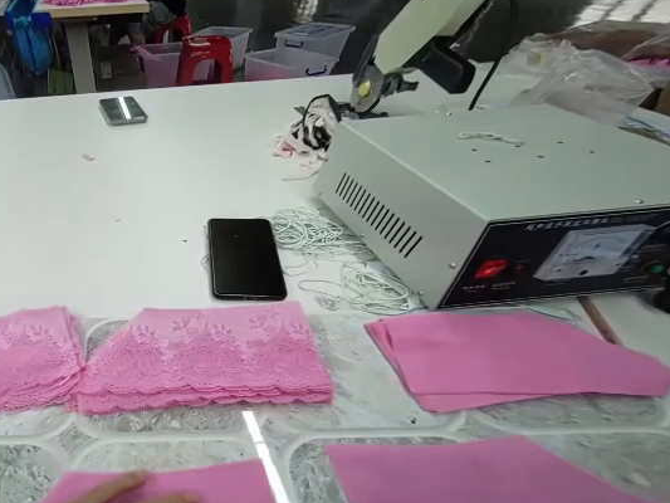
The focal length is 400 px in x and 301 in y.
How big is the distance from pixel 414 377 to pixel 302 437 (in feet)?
0.397

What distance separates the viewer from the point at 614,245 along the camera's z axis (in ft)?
1.646

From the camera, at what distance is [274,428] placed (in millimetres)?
288

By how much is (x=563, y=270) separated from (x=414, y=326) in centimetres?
15.2

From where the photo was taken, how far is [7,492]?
0.170 meters

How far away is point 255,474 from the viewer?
0.820ft

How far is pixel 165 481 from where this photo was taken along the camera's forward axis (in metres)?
0.217

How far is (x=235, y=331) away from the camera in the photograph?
1.090ft

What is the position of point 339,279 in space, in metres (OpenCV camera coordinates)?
(0.007, 0.041, 0.494)

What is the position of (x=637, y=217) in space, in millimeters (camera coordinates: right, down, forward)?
(228, -26, 495)

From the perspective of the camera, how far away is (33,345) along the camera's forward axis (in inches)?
9.97

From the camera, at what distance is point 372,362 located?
1.255 ft

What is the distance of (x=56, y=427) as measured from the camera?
22.1cm

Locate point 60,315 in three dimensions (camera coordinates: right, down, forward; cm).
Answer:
(-22.5, 6.7, 29.0)

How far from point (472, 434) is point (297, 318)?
0.553 feet
